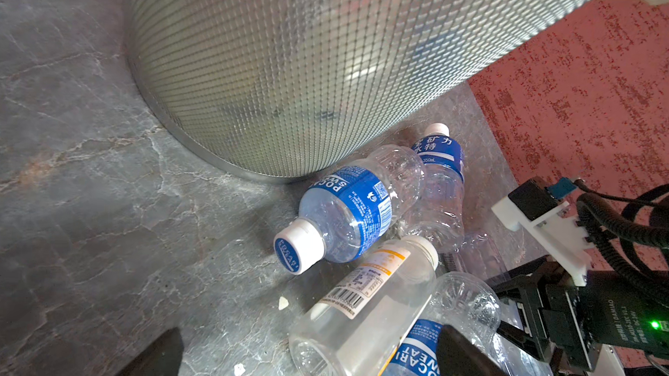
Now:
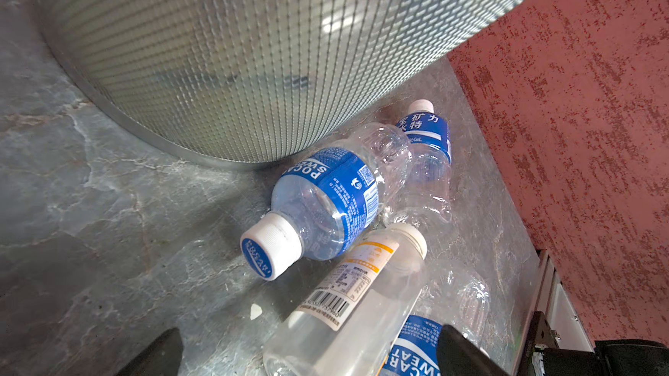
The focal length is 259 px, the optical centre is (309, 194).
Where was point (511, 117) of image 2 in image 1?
[534, 139]
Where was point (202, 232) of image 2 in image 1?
[242, 233]
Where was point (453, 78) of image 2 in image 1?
[473, 101]
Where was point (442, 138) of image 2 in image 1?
[455, 159]
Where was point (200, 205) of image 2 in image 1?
[241, 211]
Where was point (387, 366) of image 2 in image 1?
[397, 360]
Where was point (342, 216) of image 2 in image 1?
[359, 223]
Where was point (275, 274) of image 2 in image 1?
[302, 269]
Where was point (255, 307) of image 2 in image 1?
[282, 300]
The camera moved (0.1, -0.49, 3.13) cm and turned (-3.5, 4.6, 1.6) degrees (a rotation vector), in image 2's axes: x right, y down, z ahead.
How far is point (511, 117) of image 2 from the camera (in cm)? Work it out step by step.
In image 1: (534, 139)
Lens distortion: small
With the camera's turn undone = (534, 139) rotated by (3.5, -4.6, -1.6) degrees = (501, 121)
Disparity in x = 501 - 511 = -10 px
Pixels from centre = 501 - 309 = 192 px
Depth = (focal length × move right - pixels from centre × move ahead) / disparity = (259 × 0.1 - 192 × 3.13) / (-10) = (25.9 - 600.96) / (-10) = -575.06 / (-10) = 57.5 cm
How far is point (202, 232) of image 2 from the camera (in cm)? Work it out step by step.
In image 1: (242, 233)
Lens distortion: small
With the camera's turn undone = (242, 233) rotated by (3.5, -4.6, -1.6) degrees = (221, 220)
Disparity in x = 221 - 202 = 19 px
Pixels from centre = 221 - 309 = -88 px
Depth = (focal length × move right - pixels from centre × move ahead) / disparity = (259 × 0.1 - (-88) × 3.13) / 19 = (25.9 - (-275.44)) / 19 = 301.34 / 19 = 15.9 cm
